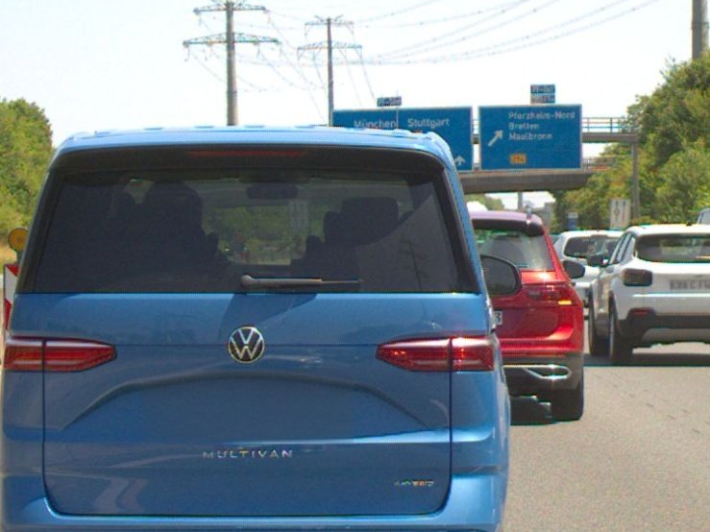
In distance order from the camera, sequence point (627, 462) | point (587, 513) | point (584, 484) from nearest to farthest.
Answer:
point (587, 513)
point (584, 484)
point (627, 462)

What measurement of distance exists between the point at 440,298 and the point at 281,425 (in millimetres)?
723

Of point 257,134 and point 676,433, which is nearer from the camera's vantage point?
point 257,134

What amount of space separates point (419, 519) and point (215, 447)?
759mm

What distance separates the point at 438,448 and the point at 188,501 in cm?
89

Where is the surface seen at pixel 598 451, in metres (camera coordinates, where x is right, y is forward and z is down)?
(1.59, 21.55, 1.21)

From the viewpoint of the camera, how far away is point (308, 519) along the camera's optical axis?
1155 centimetres

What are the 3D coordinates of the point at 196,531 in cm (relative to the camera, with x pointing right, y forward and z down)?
(-55, 1150, 92)

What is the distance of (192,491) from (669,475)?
28.3ft

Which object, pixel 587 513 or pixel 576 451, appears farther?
pixel 576 451

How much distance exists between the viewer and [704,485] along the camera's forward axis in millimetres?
19129

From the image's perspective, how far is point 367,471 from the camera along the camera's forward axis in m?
11.5

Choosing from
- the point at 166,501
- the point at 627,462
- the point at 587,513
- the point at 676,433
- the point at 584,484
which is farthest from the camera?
the point at 676,433

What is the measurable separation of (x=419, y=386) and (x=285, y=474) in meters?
0.56

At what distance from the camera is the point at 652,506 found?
697 inches

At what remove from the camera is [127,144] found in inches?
469

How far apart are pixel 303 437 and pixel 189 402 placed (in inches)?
19.0

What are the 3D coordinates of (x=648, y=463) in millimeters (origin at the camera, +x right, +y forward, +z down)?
(1865, 20853, 1241)

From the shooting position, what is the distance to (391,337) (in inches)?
453

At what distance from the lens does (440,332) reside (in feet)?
37.9

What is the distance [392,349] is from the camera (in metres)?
11.5

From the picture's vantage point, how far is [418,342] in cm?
1154

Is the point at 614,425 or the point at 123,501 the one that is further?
the point at 614,425
